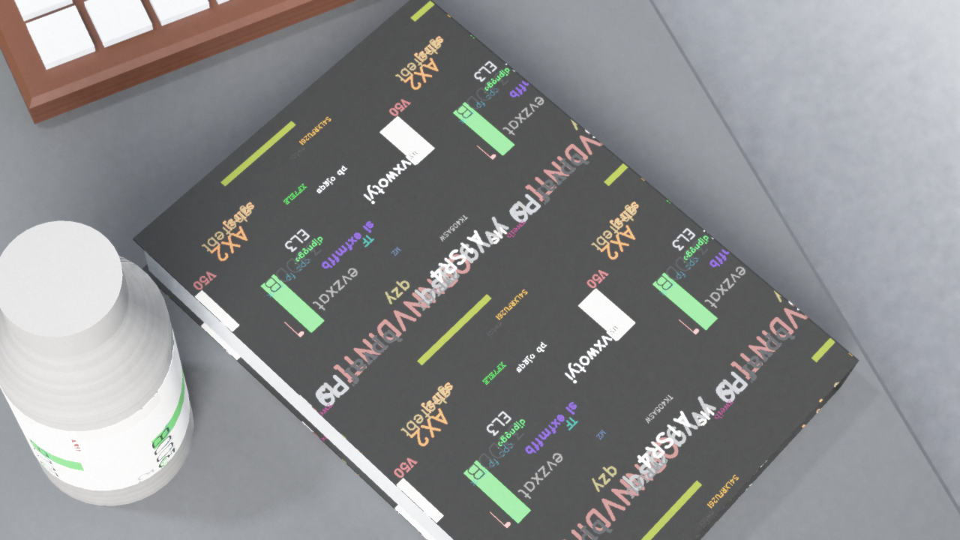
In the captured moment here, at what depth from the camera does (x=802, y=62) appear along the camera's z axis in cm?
109.9

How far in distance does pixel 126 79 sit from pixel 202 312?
84mm

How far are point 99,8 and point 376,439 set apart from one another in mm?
167

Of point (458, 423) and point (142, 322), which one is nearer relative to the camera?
point (142, 322)

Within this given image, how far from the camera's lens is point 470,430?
51.5 centimetres

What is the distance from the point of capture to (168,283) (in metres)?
0.546

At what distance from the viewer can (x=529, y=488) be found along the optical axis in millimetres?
509

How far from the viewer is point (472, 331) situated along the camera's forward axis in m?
0.527

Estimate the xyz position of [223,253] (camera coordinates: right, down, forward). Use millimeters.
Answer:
(-74, -5, 532)

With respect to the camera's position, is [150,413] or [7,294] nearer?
[7,294]

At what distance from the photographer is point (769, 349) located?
0.531 meters

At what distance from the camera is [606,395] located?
52.2 centimetres

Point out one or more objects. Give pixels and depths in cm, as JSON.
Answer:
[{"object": "bottle", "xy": [91, 365], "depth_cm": 44.5}]

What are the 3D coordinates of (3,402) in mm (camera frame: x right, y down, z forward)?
(-139, 39, 534)

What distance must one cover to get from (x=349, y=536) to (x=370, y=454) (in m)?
0.029

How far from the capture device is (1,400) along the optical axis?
53.4cm

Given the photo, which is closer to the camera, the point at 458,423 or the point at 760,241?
the point at 458,423

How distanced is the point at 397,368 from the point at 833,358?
12.6 cm
